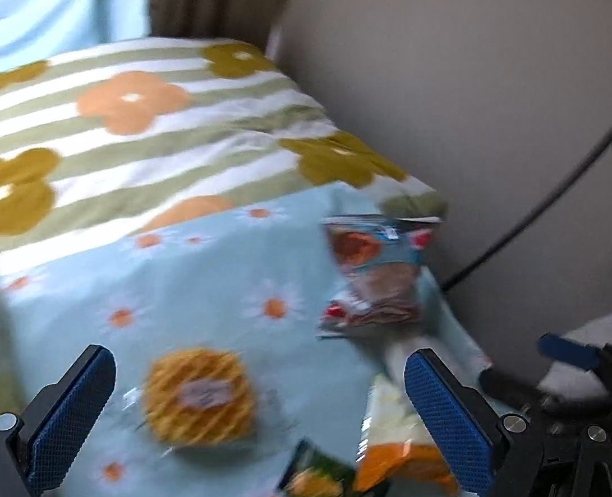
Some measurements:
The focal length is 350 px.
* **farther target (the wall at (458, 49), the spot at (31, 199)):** wall at (458, 49)
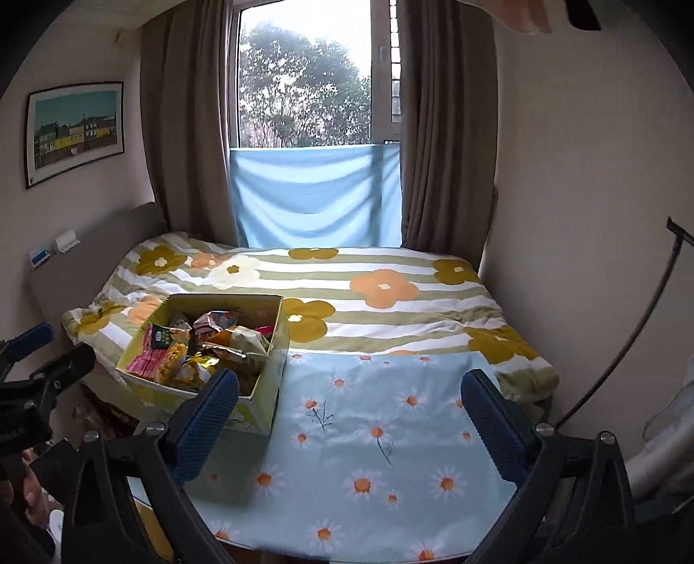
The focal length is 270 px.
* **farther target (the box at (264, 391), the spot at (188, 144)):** spot at (188, 144)
